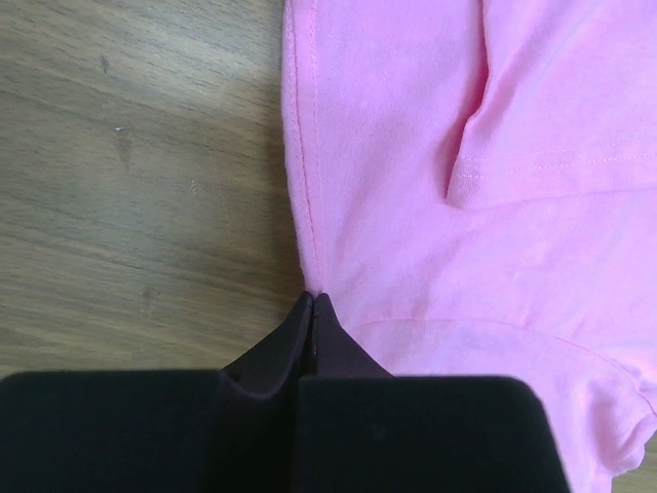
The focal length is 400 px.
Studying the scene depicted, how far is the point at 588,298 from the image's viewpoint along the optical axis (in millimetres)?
192

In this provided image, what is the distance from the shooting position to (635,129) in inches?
6.52

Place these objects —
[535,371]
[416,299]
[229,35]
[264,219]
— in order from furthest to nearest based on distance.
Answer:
[535,371]
[416,299]
[264,219]
[229,35]

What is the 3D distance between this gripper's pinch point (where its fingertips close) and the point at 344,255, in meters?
0.025

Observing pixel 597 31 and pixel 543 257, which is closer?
pixel 597 31

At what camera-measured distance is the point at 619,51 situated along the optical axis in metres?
0.155

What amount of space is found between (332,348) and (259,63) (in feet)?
0.335

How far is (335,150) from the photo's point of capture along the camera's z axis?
0.151m

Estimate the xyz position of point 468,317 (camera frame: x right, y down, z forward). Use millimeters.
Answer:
(63, 30, 184)

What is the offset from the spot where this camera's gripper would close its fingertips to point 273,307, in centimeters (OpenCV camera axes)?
(-1.8, 0.5, 1.8)

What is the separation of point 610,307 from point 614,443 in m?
0.084

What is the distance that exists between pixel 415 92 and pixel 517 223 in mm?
72

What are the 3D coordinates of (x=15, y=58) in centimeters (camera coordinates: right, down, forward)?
(-9.9, -6.0, 12.4)

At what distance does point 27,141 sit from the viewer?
0.132 meters

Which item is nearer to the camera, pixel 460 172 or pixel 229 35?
pixel 229 35

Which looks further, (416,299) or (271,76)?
(416,299)

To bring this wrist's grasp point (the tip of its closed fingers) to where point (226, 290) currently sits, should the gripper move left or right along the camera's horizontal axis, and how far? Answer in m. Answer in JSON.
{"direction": "left", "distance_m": 0.036}

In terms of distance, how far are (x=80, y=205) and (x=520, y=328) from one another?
19.4cm

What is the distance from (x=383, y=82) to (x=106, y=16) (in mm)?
93

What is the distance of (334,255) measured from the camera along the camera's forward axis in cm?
16.3

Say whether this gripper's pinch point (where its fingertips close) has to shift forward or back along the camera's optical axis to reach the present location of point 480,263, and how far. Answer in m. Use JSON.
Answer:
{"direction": "forward", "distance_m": 0.027}

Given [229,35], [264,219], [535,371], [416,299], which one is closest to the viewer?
[229,35]

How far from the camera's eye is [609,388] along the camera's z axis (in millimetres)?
212

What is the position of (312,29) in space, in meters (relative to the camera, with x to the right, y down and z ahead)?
(-0.006, -0.076, 0.137)

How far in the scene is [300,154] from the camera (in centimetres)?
14.9

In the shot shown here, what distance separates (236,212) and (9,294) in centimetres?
8.8

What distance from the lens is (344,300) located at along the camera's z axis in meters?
0.170
